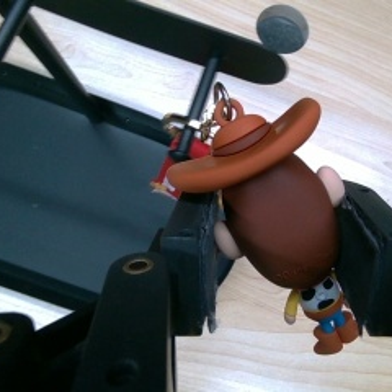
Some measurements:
As far as I can tell, the cowboy figure keychain at x=280, y=221 is 85 millimetres from the camera.
The Euclidean distance from the cowboy figure keychain at x=280, y=221 to point x=52, y=185 measures 258 millimetres.
Subtracting the depth of point x=366, y=231 from that of point x=31, y=188 gives 229 millimetres.
